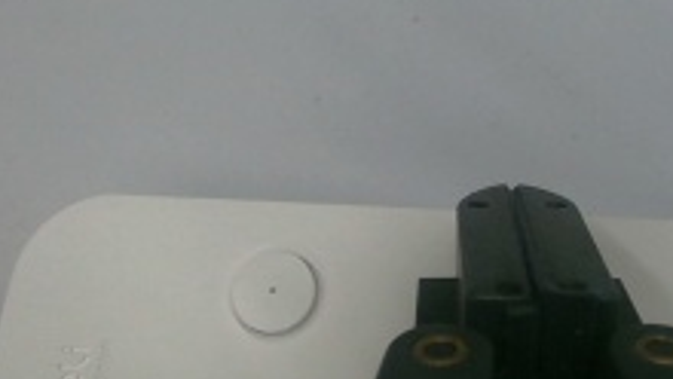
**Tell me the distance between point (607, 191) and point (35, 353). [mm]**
119 mm.

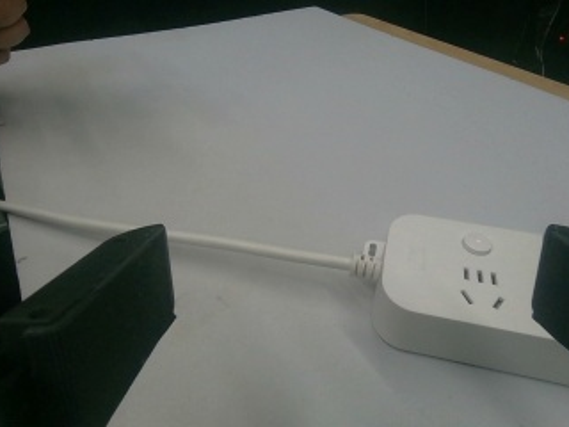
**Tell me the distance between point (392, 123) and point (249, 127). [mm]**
132 mm.

